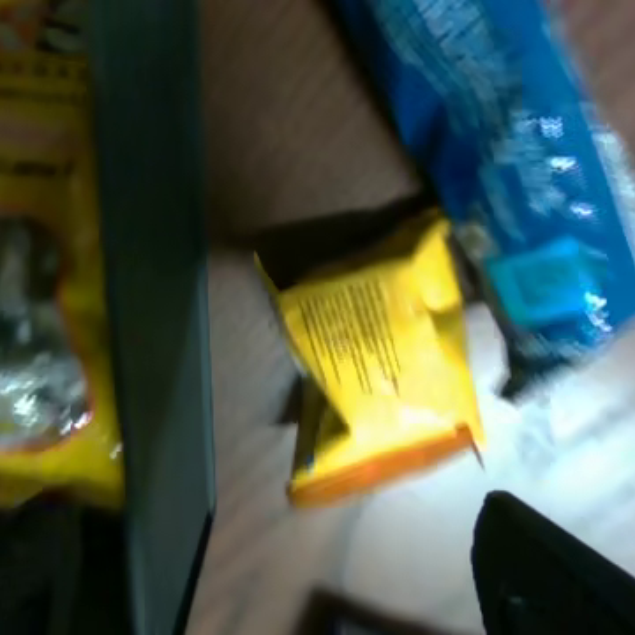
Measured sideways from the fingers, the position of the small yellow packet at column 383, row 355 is 29 millimeters to the right.
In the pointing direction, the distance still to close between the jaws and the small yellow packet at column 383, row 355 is 54 millimeters.
